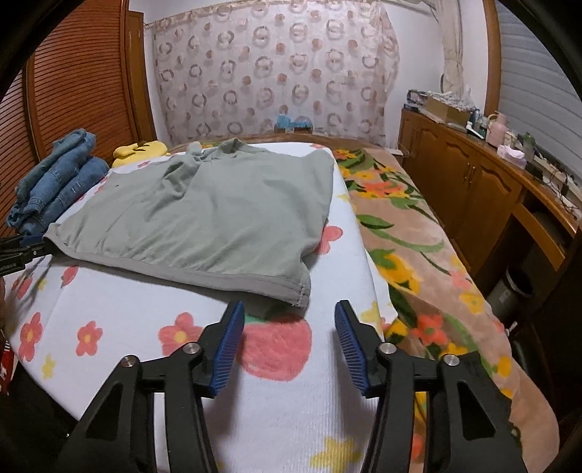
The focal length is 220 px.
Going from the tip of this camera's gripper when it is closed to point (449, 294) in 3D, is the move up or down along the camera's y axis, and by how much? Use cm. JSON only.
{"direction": "down", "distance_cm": 6.3}

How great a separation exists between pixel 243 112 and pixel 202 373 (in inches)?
82.86

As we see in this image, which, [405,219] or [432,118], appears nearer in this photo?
[405,219]

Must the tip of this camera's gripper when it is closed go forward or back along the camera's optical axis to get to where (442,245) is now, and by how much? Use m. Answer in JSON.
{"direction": "forward", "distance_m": 0.409}

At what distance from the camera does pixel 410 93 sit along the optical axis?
4.721 feet

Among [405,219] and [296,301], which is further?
[405,219]

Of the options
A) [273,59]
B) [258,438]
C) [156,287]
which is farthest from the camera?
[273,59]

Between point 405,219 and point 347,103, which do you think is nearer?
point 405,219

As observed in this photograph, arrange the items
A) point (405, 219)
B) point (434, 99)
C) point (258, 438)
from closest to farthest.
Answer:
point (258, 438)
point (405, 219)
point (434, 99)

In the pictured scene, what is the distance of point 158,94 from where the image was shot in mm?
1528

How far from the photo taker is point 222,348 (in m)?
0.08

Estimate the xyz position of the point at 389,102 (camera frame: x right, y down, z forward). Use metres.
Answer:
(0.897, -1.296, 1.575)

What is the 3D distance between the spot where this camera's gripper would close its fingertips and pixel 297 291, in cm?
1.4

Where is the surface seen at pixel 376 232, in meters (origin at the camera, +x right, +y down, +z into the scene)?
(0.239, -0.045, 0.588)

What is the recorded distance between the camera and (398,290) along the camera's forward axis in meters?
0.43

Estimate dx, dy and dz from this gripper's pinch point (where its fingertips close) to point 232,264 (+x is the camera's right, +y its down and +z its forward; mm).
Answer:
(-37, -27, 16)

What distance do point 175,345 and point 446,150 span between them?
1.64 metres

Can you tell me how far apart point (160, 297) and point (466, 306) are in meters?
0.54

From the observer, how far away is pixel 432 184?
1343 mm

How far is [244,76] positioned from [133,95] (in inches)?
39.89

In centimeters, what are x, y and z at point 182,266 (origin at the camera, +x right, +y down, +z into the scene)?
(-7.2, 1.2, 14.7)

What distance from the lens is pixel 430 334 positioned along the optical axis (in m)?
0.34

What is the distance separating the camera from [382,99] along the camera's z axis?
60.89 inches

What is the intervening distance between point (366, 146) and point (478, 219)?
79.2 cm

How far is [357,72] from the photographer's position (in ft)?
4.66

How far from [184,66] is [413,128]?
203.4cm

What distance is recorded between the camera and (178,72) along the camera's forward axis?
141.1cm
